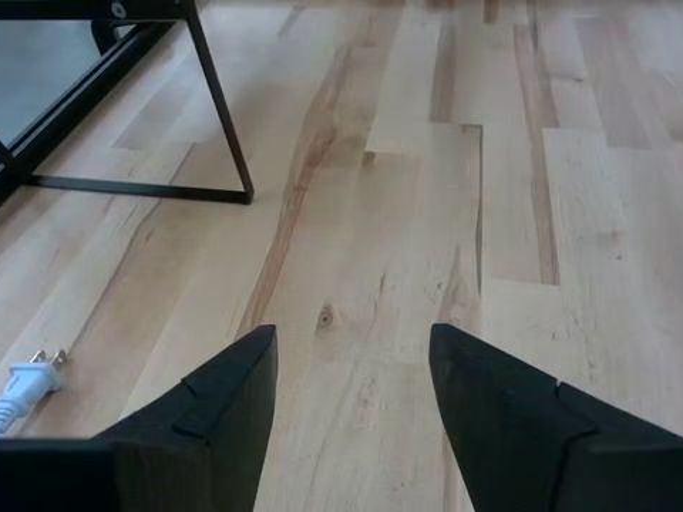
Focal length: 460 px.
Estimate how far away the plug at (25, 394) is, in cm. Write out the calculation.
Actual size ≈ 2.2 cm
Endpoints: (9, 375), (36, 406)
Apparent size = √((36 - 9)² + (406 - 375)²) = 41 px
Distance from the camera = focal length × actual size / apparent size = 460 × 2.2 / 41 = 24.7 cm
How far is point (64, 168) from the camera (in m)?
0.38
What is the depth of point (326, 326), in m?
0.26
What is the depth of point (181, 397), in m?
0.07
